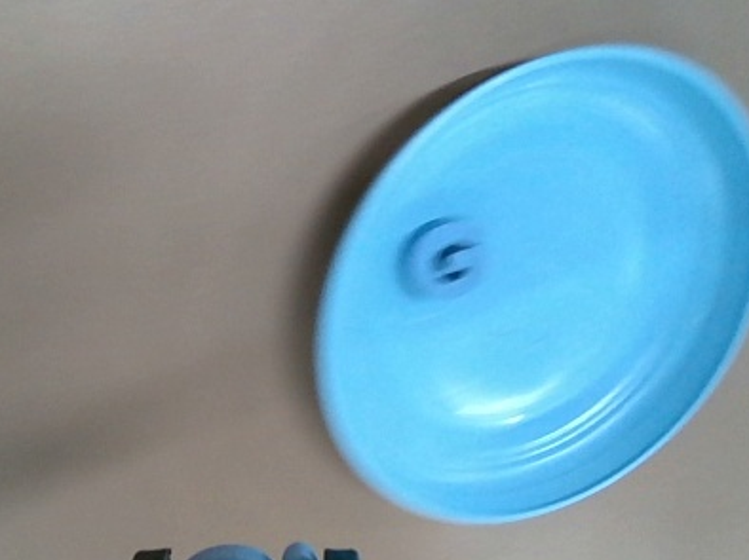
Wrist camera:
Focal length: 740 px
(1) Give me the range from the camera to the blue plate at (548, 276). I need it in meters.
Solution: about 0.299m
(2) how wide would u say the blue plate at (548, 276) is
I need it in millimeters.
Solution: about 198mm
